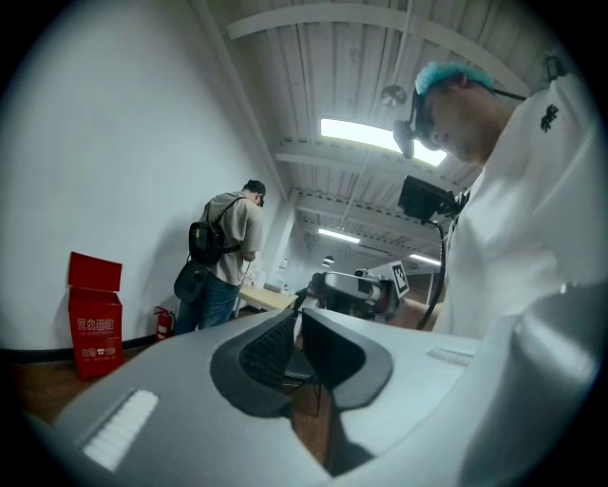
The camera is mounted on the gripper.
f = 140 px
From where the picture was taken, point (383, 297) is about 22.0 cm away.
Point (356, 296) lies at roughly 19.1 cm from the camera.
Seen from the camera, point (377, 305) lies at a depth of 21.3 cm.
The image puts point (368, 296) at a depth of 20.3 cm.
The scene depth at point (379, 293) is 21.6 cm.
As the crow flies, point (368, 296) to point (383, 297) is 4.2 cm.
